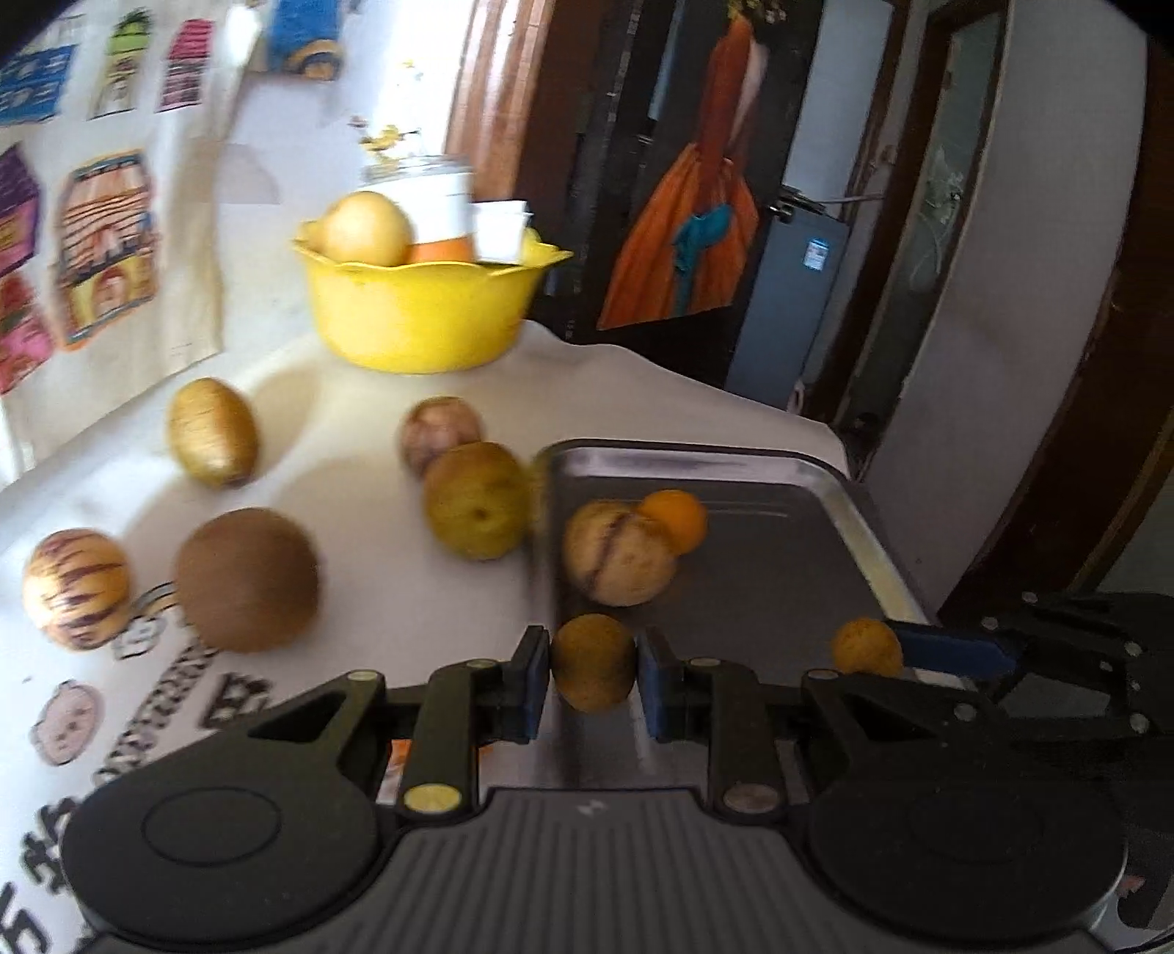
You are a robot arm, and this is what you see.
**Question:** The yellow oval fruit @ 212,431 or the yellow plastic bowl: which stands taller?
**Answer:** the yellow plastic bowl

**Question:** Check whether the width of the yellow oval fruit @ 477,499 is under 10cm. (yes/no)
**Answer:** yes

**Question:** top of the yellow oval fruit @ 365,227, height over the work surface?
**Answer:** approx. 13.4cm

